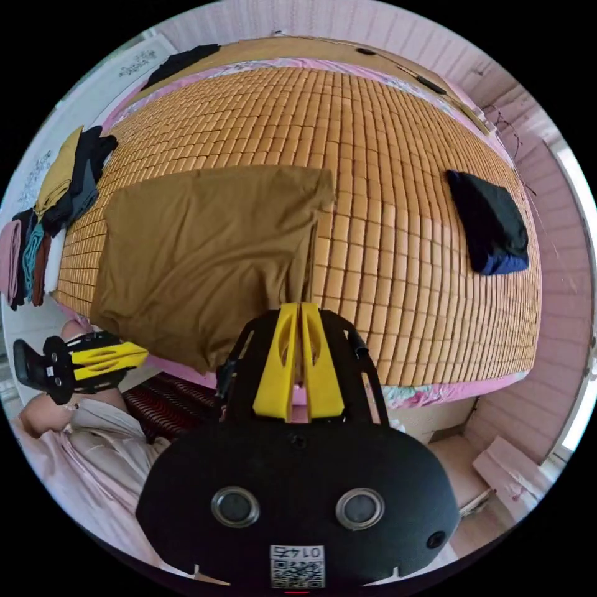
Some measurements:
The distance between the lens and point (352, 281) is 25.5cm.
Point (399, 277) and point (444, 263) sit about 11.1cm from each other.
Point (444, 263) appears at a camera distance of 25.3cm.
Point (156, 311) is at a depth of 24.9cm.
